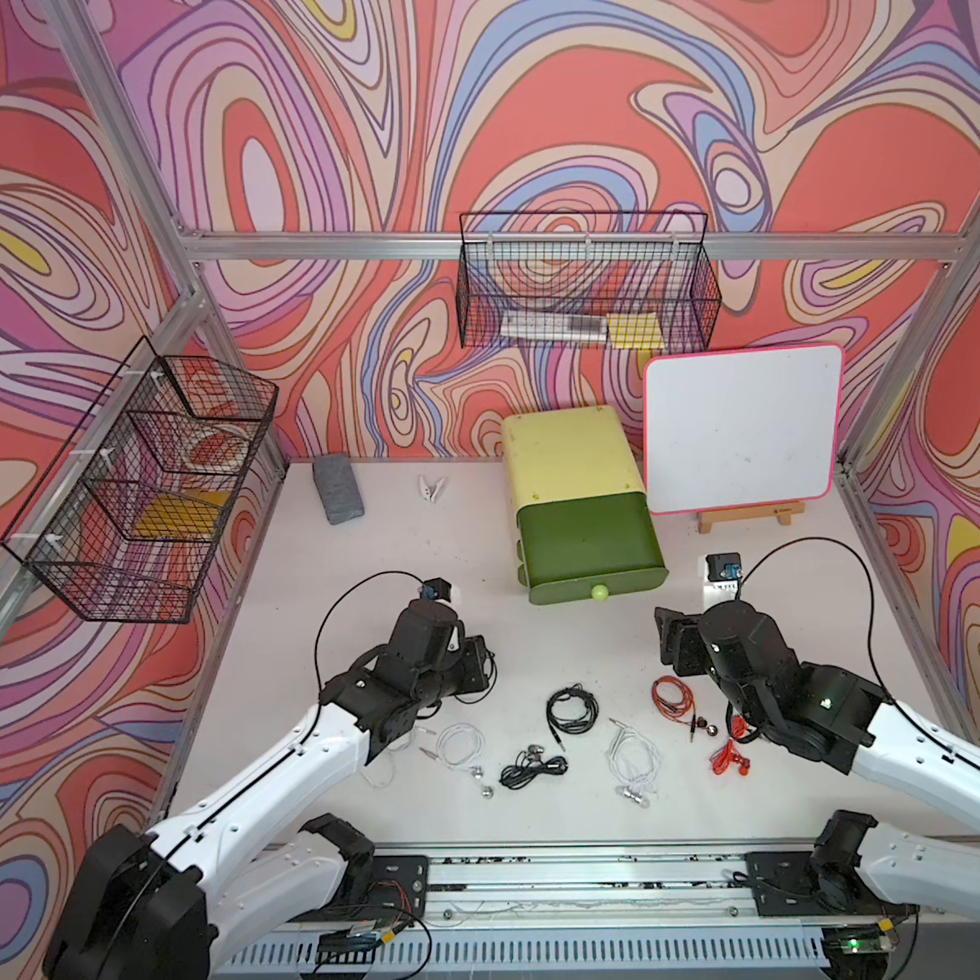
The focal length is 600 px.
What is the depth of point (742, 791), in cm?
84.0
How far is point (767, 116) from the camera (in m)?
0.806
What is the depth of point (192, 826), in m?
0.442
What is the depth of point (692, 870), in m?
0.779
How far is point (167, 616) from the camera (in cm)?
69.7
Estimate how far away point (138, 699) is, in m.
0.846
